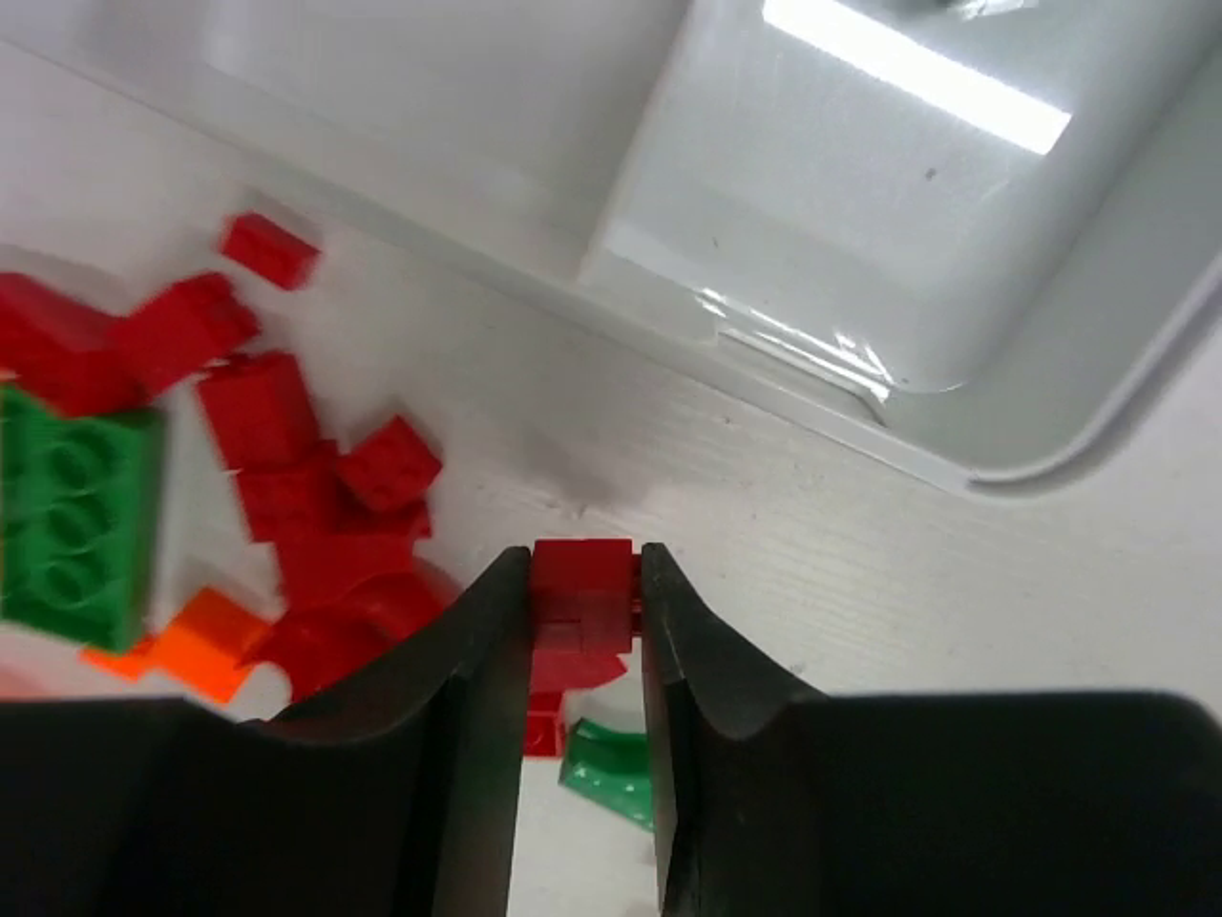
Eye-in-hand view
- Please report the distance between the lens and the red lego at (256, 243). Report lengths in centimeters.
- 14.5 centimeters, roughly.
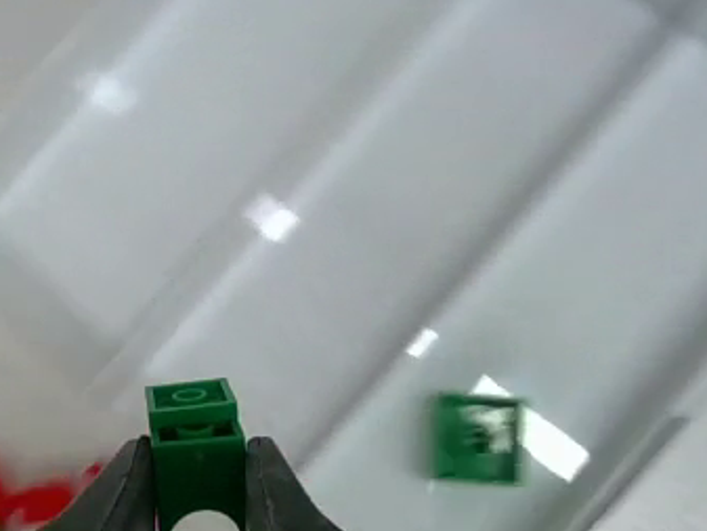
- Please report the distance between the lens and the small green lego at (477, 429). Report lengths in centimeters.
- 29.9 centimeters, roughly.
